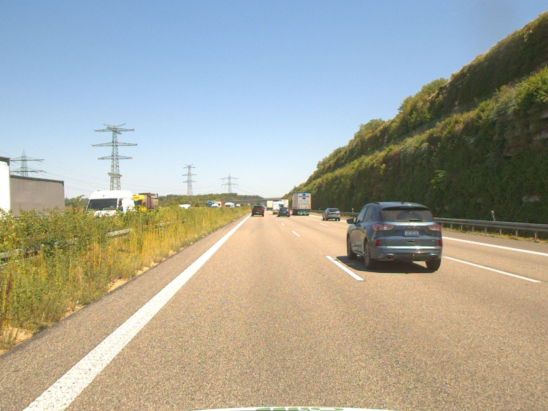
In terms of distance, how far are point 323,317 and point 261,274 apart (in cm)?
486

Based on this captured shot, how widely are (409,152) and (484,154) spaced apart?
20.8 metres

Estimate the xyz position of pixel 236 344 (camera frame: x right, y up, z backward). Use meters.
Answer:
(-0.42, -1.48, -6.16)

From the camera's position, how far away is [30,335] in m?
6.50

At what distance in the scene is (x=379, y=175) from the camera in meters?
78.0

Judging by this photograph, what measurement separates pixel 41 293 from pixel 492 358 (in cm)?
584

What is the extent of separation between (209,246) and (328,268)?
759cm

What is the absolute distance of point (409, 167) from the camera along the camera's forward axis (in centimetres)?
6203

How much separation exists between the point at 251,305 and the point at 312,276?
157 inches

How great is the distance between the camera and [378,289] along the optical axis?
10405 millimetres

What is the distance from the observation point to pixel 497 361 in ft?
18.3

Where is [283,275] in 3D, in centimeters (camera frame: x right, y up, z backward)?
(22, -150, -1240)

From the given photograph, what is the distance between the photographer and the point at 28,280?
7993 millimetres

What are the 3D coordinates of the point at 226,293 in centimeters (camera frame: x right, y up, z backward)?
(-84, -148, -982)

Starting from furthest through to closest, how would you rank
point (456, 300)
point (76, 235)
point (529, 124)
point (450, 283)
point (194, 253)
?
point (529, 124)
point (194, 253)
point (76, 235)
point (450, 283)
point (456, 300)

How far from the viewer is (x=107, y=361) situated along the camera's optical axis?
5.42m

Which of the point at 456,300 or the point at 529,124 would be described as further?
the point at 529,124

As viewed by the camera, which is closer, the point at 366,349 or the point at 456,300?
the point at 366,349

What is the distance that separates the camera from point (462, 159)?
45.8 metres

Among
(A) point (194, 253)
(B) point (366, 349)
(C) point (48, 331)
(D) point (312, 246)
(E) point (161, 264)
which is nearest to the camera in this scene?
(B) point (366, 349)

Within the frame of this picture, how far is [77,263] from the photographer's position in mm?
9956

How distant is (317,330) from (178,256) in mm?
10568
